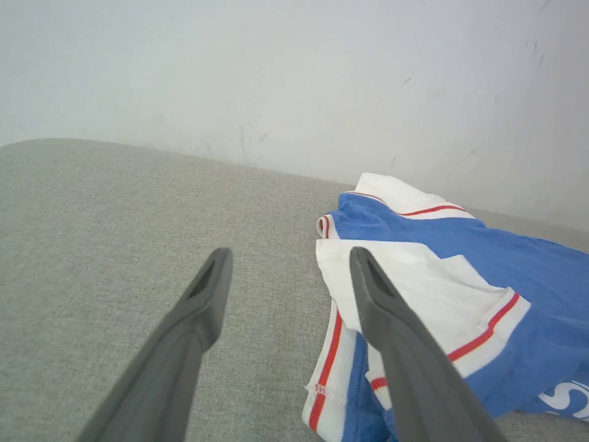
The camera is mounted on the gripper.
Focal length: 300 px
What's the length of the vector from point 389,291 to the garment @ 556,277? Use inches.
12.4 in
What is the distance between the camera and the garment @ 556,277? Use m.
0.290 m
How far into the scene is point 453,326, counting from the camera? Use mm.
207 mm
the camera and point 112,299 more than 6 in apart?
yes
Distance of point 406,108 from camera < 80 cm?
yes
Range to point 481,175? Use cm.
53.4 cm
